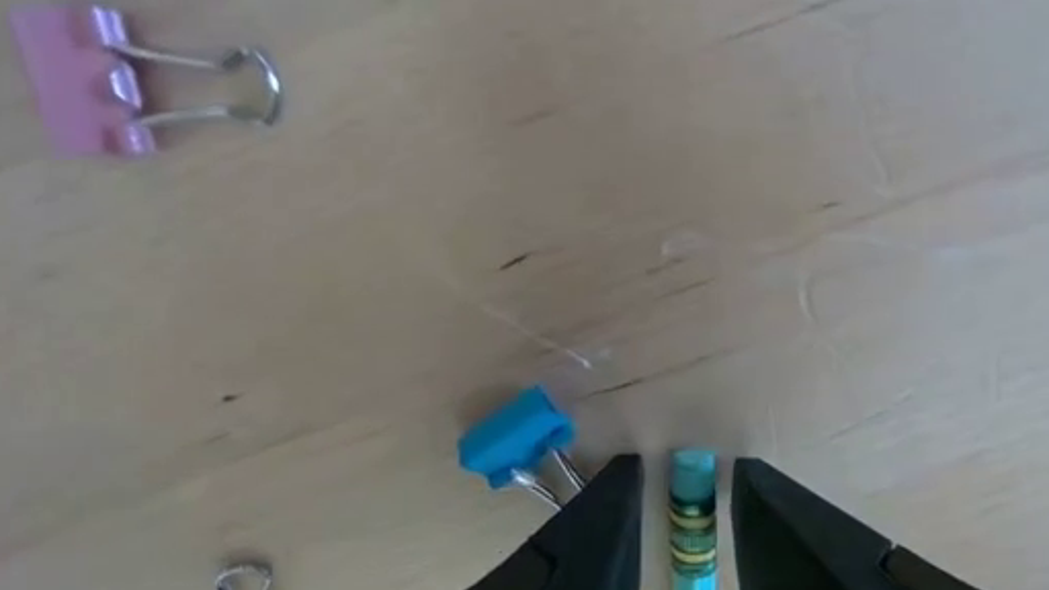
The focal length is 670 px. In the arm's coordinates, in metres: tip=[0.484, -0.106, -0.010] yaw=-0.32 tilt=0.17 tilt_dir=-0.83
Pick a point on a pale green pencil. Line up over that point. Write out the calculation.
Pale green pencil: at (691, 570)
Where the gripper would land: (668, 487)
Offset right in the image ≈ 0.001 m
Offset up in the image ≈ -0.008 m
Image right, in the arm's axes = (cos(yaw), sin(yaw)) = (cos(-0.32), sin(-0.32)) = (0.949, -0.315)
Image up, in the arm's axes = (-sin(yaw), cos(yaw)) = (0.315, 0.949)
Move = offset right × image right + offset up × image up = 0.001 × (0.949, -0.315) + (-0.008) × (0.315, 0.949) = (-0.002, -0.008) m
Target = tip + move = (0.484, -0.106) + (-0.002, -0.008) = (0.482, -0.114) m
Distance to move = √((-0.002)² + (-0.008)²) = 0.008 m
Lined up before moving (within 0.02 m)? 0.008 < 0.02, so yes
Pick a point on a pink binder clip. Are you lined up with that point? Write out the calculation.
Pink binder clip: at (99, 74)
Where the gripper would land: (668, 487)
Offset right in the image ≈ -0.065 m
Offset up in the image ≈ 0.064 m
Image right, in the arm's axes = (cos(yaw), sin(yaw)) = (cos(-0.32), sin(-0.32)) = (0.949, -0.315)
Image up, in the arm's axes = (-sin(yaw), cos(yaw)) = (0.315, 0.949)
Move = offset right × image right + offset up × image up = -0.065 × (0.949, -0.315) + 0.064 × (0.315, 0.949) = (-0.042, 0.081) m
Target = tip + move = (0.484, -0.106) + (-0.042, 0.081) = (0.442, -0.025) m
Distance to move = √((-0.042)² + 0.081²) = 0.091 m
Lined up (within 0.02 m)? 0.091 ≥ 0.02, so no
